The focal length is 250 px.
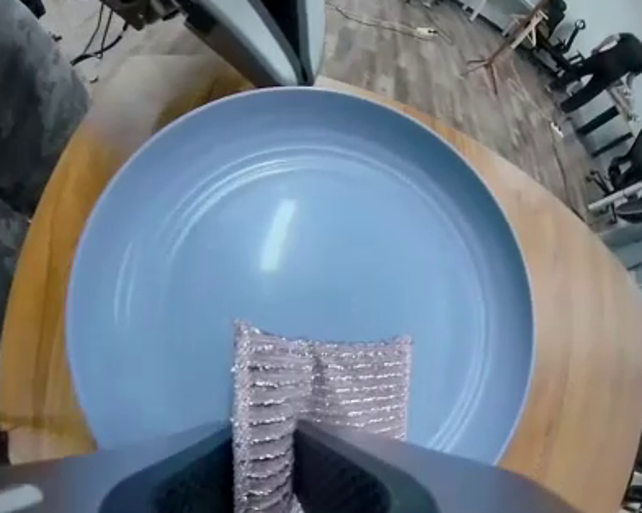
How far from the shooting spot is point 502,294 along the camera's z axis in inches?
6.84

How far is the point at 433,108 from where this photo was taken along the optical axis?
4.992 feet

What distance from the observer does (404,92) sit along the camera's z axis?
1.496 metres

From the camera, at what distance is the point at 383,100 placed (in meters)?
0.206

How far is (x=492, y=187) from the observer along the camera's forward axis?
0.212 m

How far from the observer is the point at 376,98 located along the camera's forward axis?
205 millimetres

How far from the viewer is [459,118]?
1.573 metres

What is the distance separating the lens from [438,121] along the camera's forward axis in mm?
216
